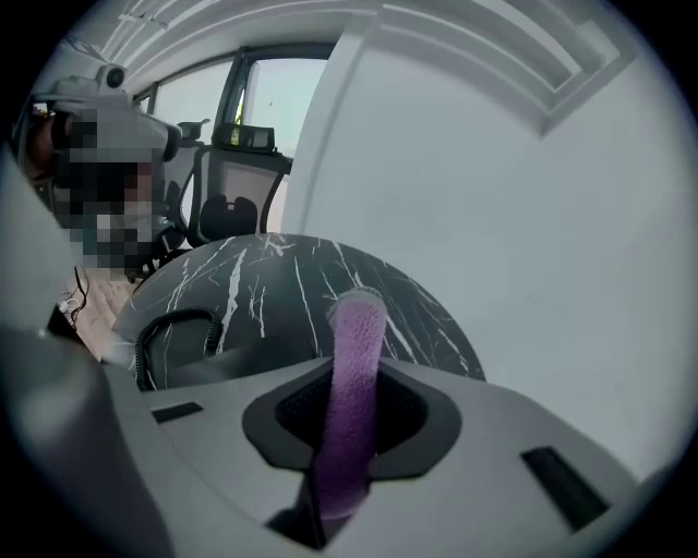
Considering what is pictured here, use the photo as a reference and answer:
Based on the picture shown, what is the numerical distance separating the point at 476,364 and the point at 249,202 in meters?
1.161

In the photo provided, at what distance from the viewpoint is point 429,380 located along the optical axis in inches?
2.62

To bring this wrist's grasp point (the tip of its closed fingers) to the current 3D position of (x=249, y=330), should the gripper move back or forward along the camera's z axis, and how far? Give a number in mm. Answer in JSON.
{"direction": "forward", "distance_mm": 139}

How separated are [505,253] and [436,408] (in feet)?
2.775

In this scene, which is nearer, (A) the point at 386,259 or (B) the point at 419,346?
(B) the point at 419,346

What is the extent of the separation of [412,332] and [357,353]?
1.076ft

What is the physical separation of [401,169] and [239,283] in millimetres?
750

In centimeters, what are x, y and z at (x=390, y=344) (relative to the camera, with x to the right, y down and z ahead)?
(7.8, 13.9, 32.1)

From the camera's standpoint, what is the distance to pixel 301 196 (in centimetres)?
75.9

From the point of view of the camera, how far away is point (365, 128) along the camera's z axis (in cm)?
57.0

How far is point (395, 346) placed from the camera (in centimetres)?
32.2

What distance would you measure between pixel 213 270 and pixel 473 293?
985 mm

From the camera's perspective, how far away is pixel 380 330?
9.7cm

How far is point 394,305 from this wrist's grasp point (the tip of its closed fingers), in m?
0.343

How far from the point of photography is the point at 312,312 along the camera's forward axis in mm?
326

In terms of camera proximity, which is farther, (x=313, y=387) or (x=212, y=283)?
(x=212, y=283)

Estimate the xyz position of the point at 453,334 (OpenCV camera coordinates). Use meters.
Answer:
(0.281, 0.158, 0.408)

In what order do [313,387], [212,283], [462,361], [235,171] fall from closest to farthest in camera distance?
1. [313,387]
2. [212,283]
3. [462,361]
4. [235,171]

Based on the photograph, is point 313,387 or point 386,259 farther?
point 386,259

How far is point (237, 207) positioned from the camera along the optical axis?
0.745 meters

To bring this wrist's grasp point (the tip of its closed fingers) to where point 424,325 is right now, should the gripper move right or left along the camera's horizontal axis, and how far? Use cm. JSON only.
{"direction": "right", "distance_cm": 19.5}

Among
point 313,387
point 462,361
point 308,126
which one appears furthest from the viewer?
point 308,126

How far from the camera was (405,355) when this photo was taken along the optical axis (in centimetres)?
30.7

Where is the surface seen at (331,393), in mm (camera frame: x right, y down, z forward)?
(-12, 64, 80)

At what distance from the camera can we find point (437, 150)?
563mm

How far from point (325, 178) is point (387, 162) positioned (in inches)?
11.83

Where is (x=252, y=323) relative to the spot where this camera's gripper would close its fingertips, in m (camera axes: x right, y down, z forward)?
(-0.170, 0.027, 0.152)
